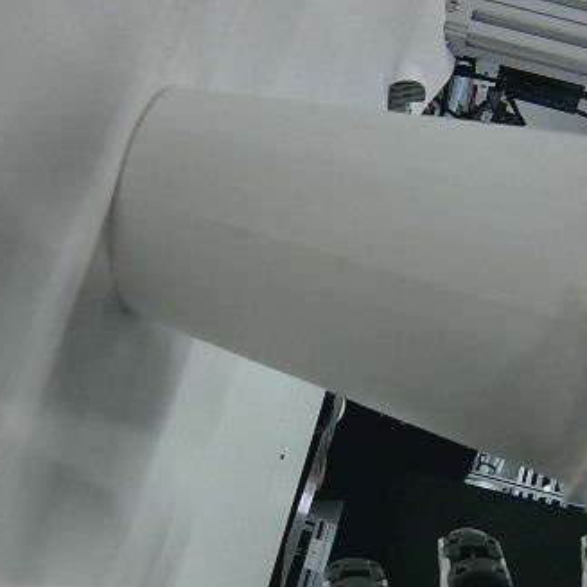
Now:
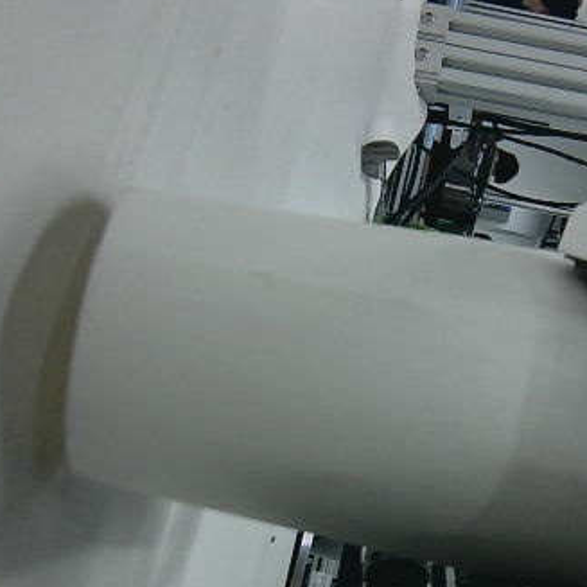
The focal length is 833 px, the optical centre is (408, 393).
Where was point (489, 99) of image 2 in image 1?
[517, 56]
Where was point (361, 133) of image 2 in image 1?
[390, 72]
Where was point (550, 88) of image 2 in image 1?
[578, 48]
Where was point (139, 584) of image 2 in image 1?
[157, 454]
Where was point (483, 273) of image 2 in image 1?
moved
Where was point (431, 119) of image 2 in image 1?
[458, 72]
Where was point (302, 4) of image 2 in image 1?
out of view
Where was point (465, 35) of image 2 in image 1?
out of view
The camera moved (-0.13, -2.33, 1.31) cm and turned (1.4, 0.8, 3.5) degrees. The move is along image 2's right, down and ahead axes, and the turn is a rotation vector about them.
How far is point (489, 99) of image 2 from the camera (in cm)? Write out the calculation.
In image 1: (517, 56)
Lens distortion: small
Corrected for the turn = (517, 56) rotated by (-1.4, -0.8, -3.5) degrees = (484, 74)
Shift in y = 74 − 99 = -25 px
Pixels from centre = 74 − 393 = -319 px
Depth = (focal length × move down − pixels from centre × move ahead) / shift = (833 × (-2.33) − (-319) × 1.31) / (-25) = (-1940.89 − (-417.89)) / (-25) = -1523 / (-25) = 60.9 cm
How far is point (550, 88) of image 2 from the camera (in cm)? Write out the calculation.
In image 1: (578, 48)
Lens distortion: small
Corrected for the turn = (578, 48) rotated by (-1.4, -0.8, -3.5) degrees = (544, 63)
Shift in y = 63 − 88 = -25 px
Pixels from centre = 63 − 393 = -330 px
Depth = (focal length × move down − pixels from centre × move ahead) / shift = (833 × (-2.33) − (-330) × 1.31) / (-25) = (-1940.89 − (-432.3)) / (-25) = -1508.59 / (-25) = 60.3 cm
